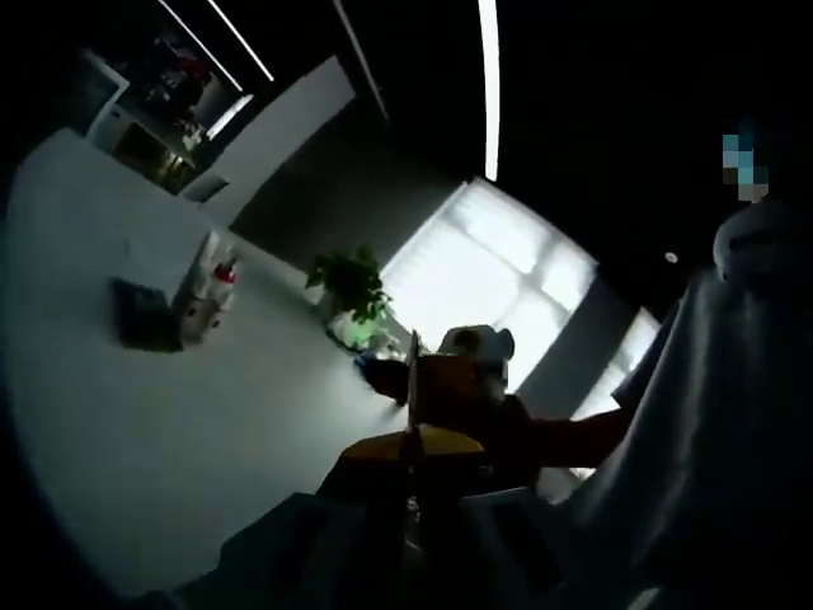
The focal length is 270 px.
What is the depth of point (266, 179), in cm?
249.5
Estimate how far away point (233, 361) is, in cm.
41.3
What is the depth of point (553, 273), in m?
2.450
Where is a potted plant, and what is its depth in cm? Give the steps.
Position in the image: (351, 278)
Edges: (331, 253), (371, 334)
Size in the image = sqrt((371 - 331)**2 + (334 - 253)**2) = 90 px
Physical size ~ 43.2 cm
Distance = focal length * physical size / size in the image = 270 * 43.2 / 90 = 129.6 cm
